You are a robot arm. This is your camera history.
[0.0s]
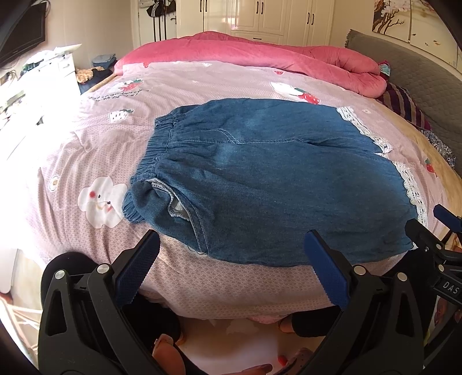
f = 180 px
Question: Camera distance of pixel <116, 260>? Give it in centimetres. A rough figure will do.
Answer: 7

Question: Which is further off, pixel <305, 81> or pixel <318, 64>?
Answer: pixel <318, 64>

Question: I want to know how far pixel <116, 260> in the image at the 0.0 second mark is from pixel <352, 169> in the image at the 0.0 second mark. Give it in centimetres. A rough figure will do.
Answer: 31

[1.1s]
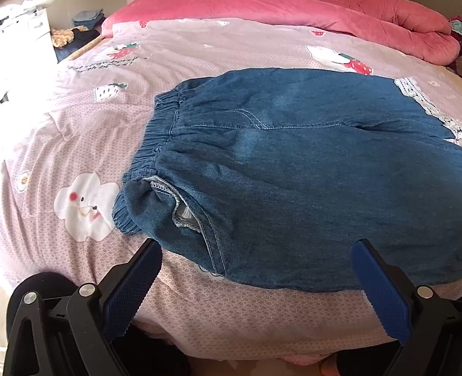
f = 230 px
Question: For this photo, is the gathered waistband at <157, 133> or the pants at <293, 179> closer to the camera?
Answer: pants

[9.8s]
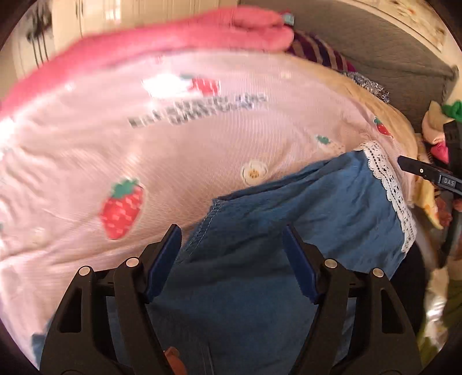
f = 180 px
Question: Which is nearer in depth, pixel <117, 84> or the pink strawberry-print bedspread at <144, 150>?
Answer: pink strawberry-print bedspread at <144, 150>

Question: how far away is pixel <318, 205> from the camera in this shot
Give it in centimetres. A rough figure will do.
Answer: 16

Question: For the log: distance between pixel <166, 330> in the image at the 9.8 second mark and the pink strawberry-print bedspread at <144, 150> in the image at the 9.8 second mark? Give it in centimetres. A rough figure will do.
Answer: 20

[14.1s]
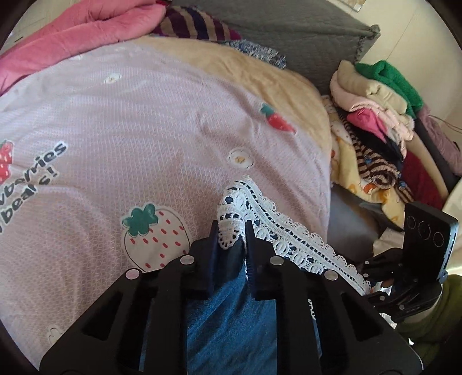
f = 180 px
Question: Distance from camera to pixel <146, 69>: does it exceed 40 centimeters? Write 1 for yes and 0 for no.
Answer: 0

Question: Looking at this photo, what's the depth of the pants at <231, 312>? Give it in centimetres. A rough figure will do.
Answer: 11

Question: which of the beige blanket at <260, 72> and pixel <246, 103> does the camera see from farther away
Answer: beige blanket at <260, 72>

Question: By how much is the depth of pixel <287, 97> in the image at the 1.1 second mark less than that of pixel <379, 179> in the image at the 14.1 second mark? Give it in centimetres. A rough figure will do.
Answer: 15

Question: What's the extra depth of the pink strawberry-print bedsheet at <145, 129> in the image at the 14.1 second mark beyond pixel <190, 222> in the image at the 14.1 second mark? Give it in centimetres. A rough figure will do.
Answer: 4

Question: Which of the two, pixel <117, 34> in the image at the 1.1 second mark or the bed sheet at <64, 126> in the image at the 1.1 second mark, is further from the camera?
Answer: pixel <117, 34> in the image at the 1.1 second mark

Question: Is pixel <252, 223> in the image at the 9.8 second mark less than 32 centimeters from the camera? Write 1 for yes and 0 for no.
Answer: 1

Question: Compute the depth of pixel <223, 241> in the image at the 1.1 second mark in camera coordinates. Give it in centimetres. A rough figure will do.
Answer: 16

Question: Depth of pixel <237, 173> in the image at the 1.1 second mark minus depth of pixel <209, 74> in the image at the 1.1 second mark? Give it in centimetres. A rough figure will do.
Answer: -18

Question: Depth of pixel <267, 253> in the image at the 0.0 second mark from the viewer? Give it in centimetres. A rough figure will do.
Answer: 15

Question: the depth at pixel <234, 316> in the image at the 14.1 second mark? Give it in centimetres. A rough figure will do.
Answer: 11

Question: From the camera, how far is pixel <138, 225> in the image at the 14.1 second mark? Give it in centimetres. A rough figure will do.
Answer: 13

